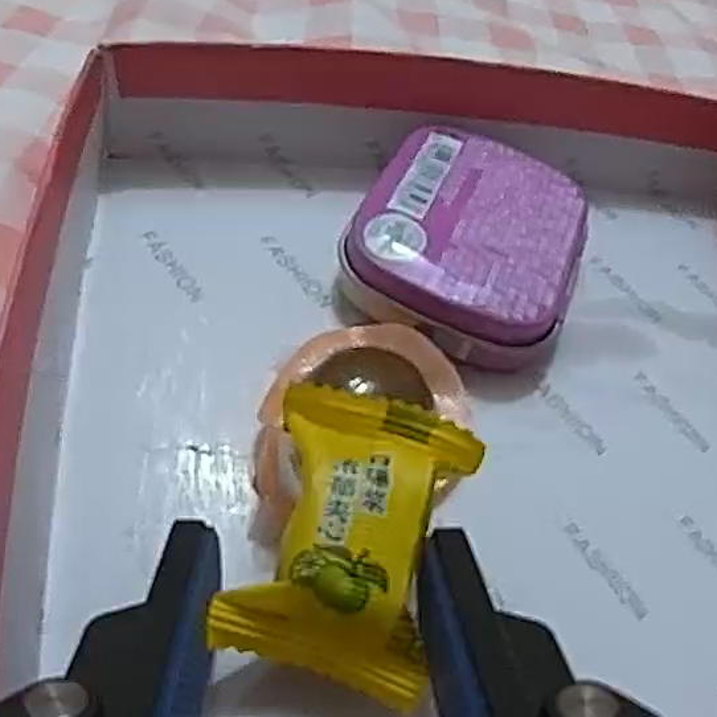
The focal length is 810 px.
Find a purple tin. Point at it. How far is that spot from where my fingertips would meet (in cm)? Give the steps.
Where the fingertips would meet: pixel (309, 551), depth ≈ 13.1 cm
Purple tin: pixel (464, 245), depth ≈ 16.1 cm
Ahead = object depth − fingertip depth = 16.1 − 13.1 = 3.0 cm
Right of the fingertips ≈ 3.2 cm
Down from the fingertips ≈ -5.4 cm
Straight-line distance = √(ahead² + right² + down²) = √(3.0² + 3.2² + (-5.4)²) = 7.0 cm
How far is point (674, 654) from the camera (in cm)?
12.9
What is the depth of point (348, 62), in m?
0.178
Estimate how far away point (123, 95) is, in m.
0.176
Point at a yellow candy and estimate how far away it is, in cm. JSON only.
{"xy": [332, 615], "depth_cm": 10.6}
